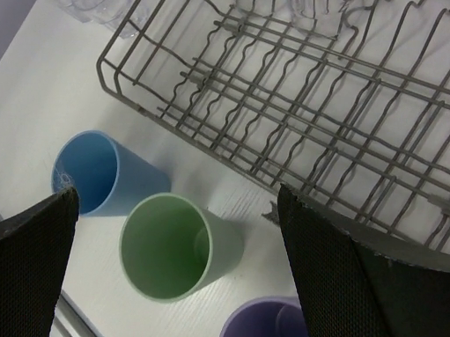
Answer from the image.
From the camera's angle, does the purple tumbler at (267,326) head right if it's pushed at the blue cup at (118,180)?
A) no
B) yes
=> A)
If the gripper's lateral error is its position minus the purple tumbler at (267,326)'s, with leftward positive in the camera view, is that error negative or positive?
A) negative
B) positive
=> B)
